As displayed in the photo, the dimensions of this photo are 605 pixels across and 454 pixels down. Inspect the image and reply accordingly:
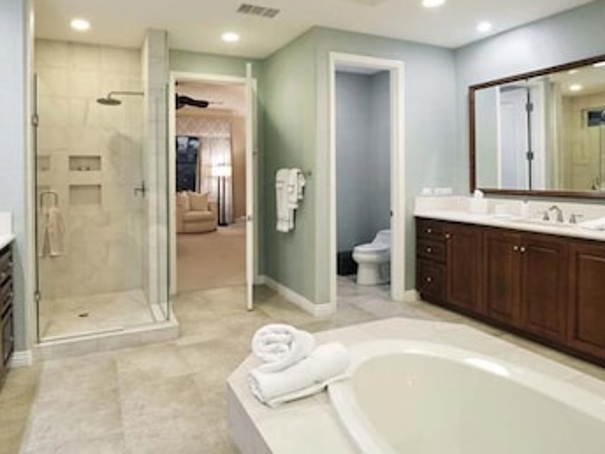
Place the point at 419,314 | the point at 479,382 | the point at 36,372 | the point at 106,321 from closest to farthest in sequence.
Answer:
the point at 479,382
the point at 36,372
the point at 106,321
the point at 419,314

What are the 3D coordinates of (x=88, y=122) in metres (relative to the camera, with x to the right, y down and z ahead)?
(-2.14, -1.05, 3.85)

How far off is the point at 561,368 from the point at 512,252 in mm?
1610

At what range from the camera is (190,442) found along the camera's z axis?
2096 millimetres

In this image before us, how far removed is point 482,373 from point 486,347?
27 cm

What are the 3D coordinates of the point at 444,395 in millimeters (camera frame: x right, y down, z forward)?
(620, 739, 2035)

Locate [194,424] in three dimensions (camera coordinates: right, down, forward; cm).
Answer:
(-58, 101, 223)

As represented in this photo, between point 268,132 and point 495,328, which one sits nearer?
point 495,328

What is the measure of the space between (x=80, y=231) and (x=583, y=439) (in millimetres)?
4009

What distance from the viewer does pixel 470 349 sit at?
2158 millimetres

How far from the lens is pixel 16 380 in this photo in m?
2.56

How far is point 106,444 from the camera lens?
6.72 ft

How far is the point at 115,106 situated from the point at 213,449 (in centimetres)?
329

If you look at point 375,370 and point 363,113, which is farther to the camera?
point 363,113

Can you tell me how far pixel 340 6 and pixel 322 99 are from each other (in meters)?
0.79

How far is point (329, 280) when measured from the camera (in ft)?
12.8

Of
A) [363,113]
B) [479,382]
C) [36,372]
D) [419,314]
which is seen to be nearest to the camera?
[479,382]

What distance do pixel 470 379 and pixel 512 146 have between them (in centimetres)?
270

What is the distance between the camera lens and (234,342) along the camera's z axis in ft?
10.7

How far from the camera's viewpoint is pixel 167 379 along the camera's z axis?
8.75 feet

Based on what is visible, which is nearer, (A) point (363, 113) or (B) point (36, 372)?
(B) point (36, 372)

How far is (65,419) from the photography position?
2205mm

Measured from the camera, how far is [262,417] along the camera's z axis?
1560mm
